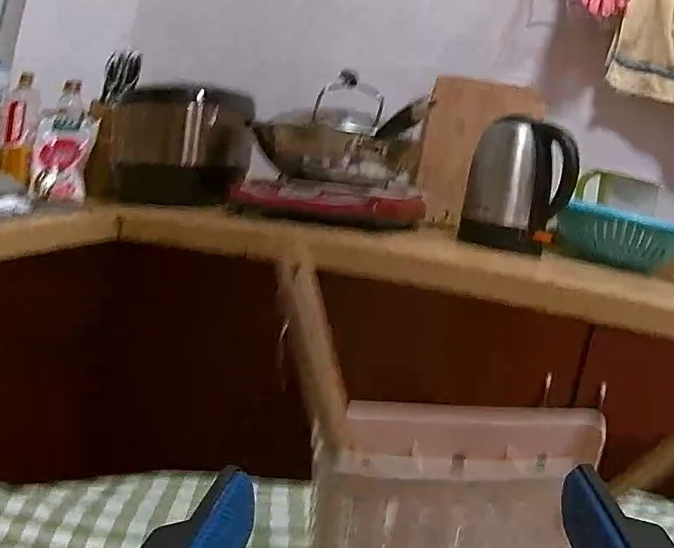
- the pink slotted utensil basket at (452, 533) camera range: 24cm.
- the spot at (651, 120) observed depth: 100cm.
- the spot at (426, 172) depth value: 114cm.
- the spot at (388, 126) camera distance: 74cm.
- dist the pink slotted utensil basket at (452, 533) to the spot at (43, 238): 65cm.
